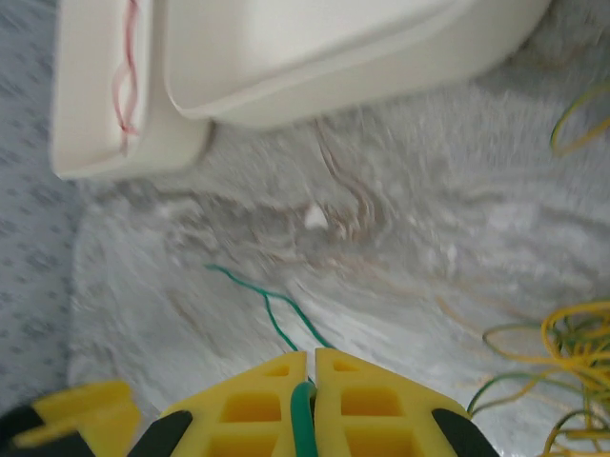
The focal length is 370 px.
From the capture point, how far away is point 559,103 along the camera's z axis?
18.2cm

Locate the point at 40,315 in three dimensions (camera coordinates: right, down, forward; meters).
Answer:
(-0.458, 0.150, 0.635)

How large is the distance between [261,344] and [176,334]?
0.135 meters

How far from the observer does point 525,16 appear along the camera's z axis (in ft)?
0.545

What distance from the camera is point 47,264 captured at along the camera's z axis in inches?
25.38

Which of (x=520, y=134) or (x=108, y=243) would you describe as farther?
(x=108, y=243)

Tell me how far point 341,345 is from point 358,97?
0.165m

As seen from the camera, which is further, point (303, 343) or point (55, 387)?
point (55, 387)

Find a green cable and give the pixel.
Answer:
[303, 419]

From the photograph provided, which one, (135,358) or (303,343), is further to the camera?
(135,358)

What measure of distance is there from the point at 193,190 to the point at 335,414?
0.359 m

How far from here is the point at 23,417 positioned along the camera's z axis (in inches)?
10.19

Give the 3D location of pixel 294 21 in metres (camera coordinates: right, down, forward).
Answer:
(-0.009, -0.168, 0.299)

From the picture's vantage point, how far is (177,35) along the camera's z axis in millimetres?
288

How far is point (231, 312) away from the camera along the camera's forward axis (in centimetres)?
34.1

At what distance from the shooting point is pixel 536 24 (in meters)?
0.180

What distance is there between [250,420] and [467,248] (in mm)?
170

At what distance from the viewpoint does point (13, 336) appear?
607mm
